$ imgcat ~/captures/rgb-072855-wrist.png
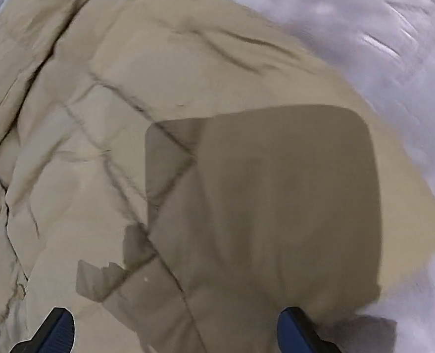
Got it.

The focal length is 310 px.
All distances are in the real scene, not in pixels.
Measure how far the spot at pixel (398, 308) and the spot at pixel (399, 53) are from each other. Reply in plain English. Just about 12.0 centimetres.
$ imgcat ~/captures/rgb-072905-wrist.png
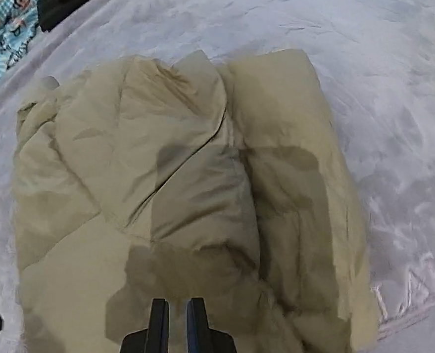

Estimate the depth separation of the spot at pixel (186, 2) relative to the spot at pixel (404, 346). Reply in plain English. It's 25.5 centimetres deeper.
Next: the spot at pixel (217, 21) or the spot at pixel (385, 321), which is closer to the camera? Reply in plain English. Looks like the spot at pixel (385, 321).
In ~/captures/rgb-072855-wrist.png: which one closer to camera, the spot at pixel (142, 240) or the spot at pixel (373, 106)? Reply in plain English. The spot at pixel (373, 106).
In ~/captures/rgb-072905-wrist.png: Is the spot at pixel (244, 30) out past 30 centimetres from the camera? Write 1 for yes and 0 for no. 1
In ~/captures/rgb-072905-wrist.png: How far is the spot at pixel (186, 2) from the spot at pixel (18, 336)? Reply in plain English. It comes to 56.6 centimetres.
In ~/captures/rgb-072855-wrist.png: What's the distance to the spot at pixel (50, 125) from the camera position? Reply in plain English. Looks like 25.0 centimetres.
